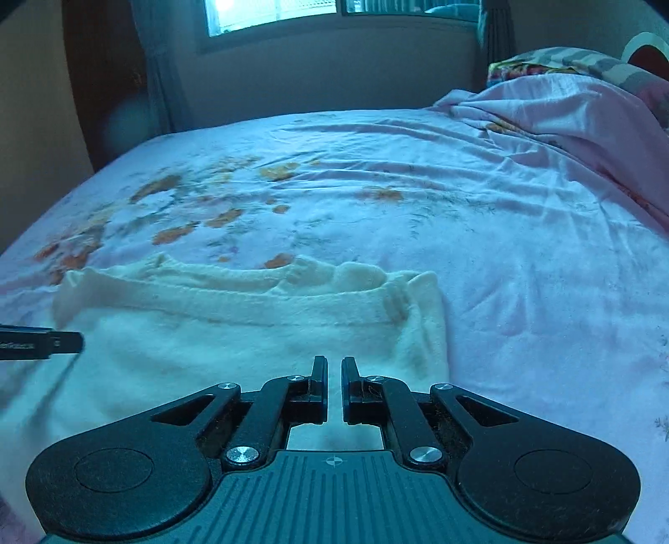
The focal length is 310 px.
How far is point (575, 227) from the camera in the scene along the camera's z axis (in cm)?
28.5

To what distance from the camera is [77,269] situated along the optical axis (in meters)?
0.327

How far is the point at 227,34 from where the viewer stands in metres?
1.254

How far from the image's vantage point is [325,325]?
0.713 feet

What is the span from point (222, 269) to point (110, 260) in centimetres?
18.4

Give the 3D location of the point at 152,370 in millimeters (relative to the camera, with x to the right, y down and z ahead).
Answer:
(-132, 59, 195)

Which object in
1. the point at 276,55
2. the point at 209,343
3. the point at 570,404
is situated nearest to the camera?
the point at 570,404

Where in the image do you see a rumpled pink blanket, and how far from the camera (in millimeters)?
(564, 112), 392 millimeters

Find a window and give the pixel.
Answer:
(272, 15)

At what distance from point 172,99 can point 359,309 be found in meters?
1.928

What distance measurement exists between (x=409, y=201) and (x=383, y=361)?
224 mm

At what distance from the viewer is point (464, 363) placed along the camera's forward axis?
0.181 meters

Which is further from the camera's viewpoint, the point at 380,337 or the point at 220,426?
the point at 380,337

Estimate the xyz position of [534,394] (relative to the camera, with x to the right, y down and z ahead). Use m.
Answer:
(0.124, 0.065, 0.156)

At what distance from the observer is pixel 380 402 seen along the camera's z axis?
0.089 m

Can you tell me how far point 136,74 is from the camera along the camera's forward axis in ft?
4.485

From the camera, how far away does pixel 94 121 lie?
1603 mm

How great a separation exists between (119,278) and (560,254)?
17.62 inches

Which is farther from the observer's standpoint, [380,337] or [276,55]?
[276,55]
